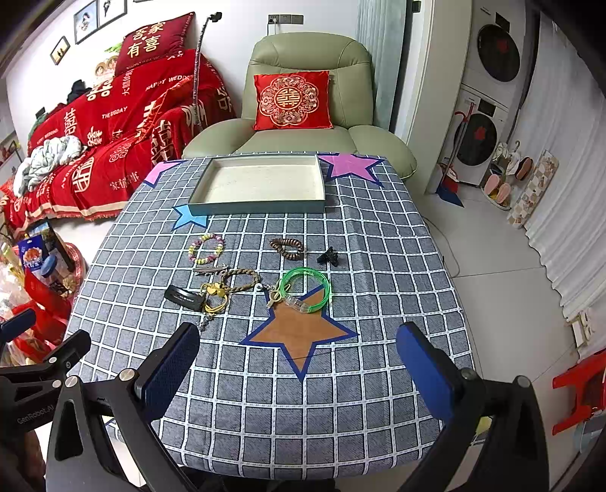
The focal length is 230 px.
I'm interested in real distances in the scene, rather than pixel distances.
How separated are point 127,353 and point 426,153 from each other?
1628 millimetres

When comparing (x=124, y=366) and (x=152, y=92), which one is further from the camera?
(x=152, y=92)

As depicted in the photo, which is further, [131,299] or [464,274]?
[464,274]

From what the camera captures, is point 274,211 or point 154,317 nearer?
point 154,317

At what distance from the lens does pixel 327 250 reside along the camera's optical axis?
0.405 metres

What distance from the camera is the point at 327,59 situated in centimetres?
97.8

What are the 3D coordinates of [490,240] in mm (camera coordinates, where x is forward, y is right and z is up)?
(1267, 1417, 132)

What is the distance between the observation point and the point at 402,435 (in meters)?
0.223

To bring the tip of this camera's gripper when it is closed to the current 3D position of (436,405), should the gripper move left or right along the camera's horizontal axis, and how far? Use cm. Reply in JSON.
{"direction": "right", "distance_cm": 5.3}

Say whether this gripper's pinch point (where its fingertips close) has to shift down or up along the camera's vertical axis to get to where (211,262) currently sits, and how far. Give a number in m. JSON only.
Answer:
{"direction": "up", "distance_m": 0.030}

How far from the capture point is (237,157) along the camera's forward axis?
0.584 metres

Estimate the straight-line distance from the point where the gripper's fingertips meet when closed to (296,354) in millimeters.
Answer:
198

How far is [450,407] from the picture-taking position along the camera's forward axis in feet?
0.184

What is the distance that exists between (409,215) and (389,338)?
30.6cm

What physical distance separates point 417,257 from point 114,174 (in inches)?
59.75

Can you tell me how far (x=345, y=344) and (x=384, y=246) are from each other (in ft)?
0.701

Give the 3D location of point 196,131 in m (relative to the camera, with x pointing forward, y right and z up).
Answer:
(0.996, -0.520, 0.656)

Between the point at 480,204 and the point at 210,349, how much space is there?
2.214 m

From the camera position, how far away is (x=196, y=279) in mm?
375

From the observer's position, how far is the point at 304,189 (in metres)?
0.531

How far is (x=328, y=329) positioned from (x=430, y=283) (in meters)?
0.214

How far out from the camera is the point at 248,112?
3.895 ft

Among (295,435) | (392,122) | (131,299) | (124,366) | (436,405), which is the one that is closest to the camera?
(436,405)

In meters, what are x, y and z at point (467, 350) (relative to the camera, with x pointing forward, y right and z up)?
(0.284, 0.279, -0.150)

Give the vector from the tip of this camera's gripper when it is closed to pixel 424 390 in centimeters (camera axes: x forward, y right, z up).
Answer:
(-5.3, 5.3, -1.9)

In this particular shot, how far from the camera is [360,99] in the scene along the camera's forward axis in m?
1.085

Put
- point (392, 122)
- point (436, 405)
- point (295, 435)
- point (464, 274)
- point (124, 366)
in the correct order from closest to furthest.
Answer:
point (436, 405) < point (295, 435) < point (124, 366) < point (464, 274) < point (392, 122)
